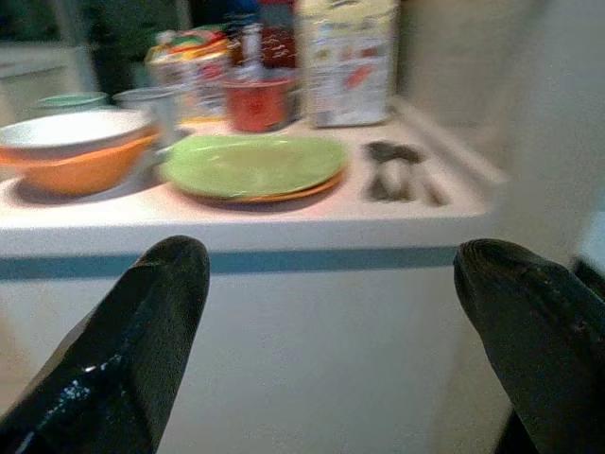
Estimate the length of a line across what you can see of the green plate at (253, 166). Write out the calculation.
Physical span ~ 21.1 cm
Opposite edges: (161, 166), (343, 166)
Apparent span = 343 - 161 = 182 px
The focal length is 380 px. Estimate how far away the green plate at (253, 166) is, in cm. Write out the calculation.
Distance = focal length * physical span / apparent span = 380 * 21.1 / 182 = 44.1 cm
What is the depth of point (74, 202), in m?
0.41
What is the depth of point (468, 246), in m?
0.10
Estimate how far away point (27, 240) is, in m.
0.37
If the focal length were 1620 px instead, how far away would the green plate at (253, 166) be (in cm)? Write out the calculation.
Distance = focal length * physical span / apparent span = 1620 * 21.1 / 182 = 187.8 cm
